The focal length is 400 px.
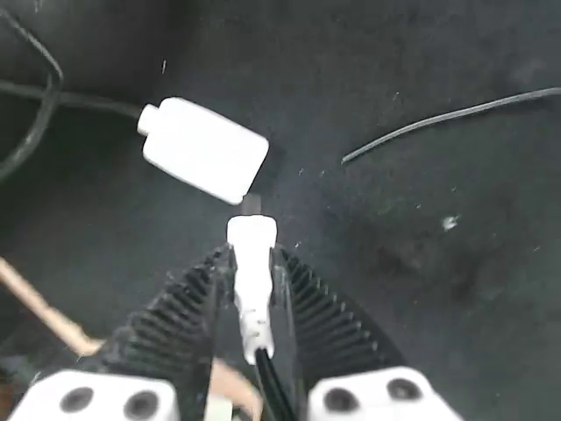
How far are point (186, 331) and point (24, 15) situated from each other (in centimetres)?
16.3

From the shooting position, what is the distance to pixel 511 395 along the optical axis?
237mm

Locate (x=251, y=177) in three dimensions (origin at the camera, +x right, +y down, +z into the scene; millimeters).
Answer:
(-11, -12, 178)

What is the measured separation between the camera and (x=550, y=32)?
0.598 ft

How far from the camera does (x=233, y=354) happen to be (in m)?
0.221

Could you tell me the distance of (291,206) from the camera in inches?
7.87

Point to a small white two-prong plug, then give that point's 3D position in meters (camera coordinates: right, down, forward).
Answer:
[252,295], at (-0.007, 0.027, 0.120)

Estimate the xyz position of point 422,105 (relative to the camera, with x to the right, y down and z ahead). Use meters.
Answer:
(0.069, -0.047, 0.189)

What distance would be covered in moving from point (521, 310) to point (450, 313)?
0.039m

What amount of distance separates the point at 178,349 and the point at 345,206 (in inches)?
5.14

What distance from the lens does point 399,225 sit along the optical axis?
0.670ft

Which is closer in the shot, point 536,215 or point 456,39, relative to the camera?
point 456,39

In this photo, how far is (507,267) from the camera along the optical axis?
21.2cm

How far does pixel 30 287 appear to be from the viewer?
0.207 m

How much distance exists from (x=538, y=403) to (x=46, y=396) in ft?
0.899

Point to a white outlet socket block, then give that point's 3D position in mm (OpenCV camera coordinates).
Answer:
(204, 149), at (-31, -24, 173)

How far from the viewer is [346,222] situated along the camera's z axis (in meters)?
0.203

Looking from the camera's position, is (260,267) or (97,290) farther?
(97,290)

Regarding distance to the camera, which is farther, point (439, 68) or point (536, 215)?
point (536, 215)
